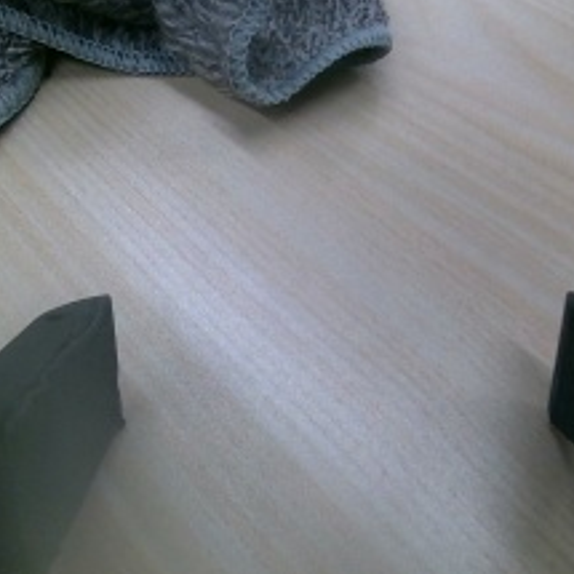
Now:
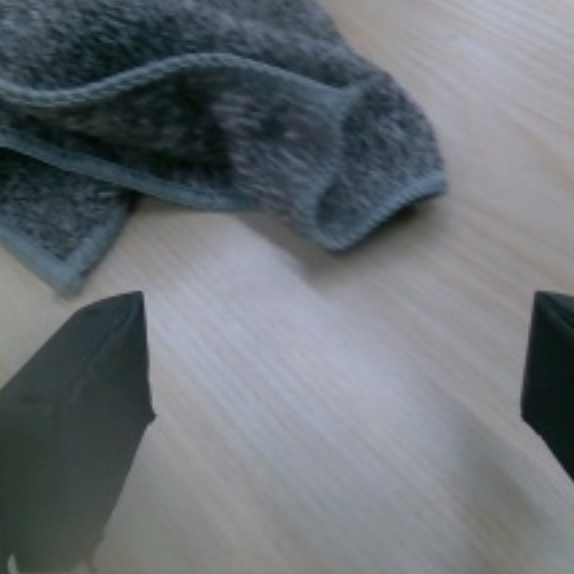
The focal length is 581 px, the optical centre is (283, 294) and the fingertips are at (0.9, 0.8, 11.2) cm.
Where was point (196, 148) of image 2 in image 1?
out of view
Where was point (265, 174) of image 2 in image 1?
[193, 26]
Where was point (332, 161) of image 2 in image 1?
[264, 0]
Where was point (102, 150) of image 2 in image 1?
out of view
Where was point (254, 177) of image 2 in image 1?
[182, 29]
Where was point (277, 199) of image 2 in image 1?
[206, 53]
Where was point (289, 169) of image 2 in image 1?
[218, 16]
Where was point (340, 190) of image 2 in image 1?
[276, 47]
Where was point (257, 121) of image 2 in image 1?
out of view
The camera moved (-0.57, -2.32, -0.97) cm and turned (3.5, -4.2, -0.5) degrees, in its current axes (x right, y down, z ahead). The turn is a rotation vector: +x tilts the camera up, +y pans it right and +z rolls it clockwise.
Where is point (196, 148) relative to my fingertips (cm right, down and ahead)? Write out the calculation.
Match in image 1: out of view, so can't triangulate
Estimated depth ~ 15.1 cm
Right of the camera = (x - centre x) * depth / focal length = (196 - 283) * 15.1 / 581 = -2.3 cm
Down from the camera = (y - centre y) * depth / focal length = (148 - 294) * 15.1 / 581 = -3.8 cm
Offset = (right, down, depth) - fingertips = (-2.3, -3.8, 15.1) - (0.9, 0.8, 11.2) = (-3.2, -4.6, 3.9) cm
Is that point where the fingertips would close? no
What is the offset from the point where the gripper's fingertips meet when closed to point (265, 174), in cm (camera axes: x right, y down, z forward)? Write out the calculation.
Match in image 1: (193, 26)
Lens distortion: small
Corrected for the turn = (193, 26) rotated by (-3.5, 4.2, 0.5) degrees = (240, 69)
Disparity in y = 69 - 174 = -105 px
Pixels from centre = 69 - 294 = -225 px
Depth = (focal length * move down - pixels from centre * move ahead) / disparity = (581 * (-2.32) - (-225) * (-0.97)) / (-105) = (-1347.92 - 218.25) / (-105) = -1566.17 / (-105) = 14.9 cm
Right of the camera = (x - centre x) * depth / focal length = (265 - 283) * 14.9 / 581 = -0.5 cm
Down from the camera = (y - centre y) * depth / focal length = (174 - 294) * 14.9 / 581 = -3.1 cm
Offset = (right, down, depth) - fingertips = (-0.5, -3.1, 14.9) - (0.9, 0.8, 11.2) = (-1.4, -3.9, 3.7) cm
Is that point where the fingertips would close? no
